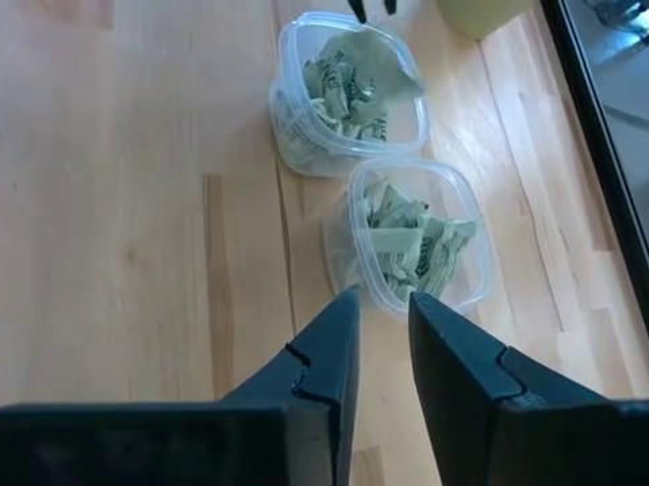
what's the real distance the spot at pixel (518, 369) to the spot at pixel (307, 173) 214 millimetres
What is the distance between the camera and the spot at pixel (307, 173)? 268 millimetres
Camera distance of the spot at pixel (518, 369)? 67 millimetres
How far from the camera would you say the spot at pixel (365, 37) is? 253 millimetres
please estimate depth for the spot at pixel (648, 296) 398 millimetres
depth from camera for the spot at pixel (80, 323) 194 millimetres
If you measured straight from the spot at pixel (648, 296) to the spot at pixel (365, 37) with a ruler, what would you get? 361 millimetres
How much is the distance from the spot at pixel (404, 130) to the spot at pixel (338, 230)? 73 millimetres
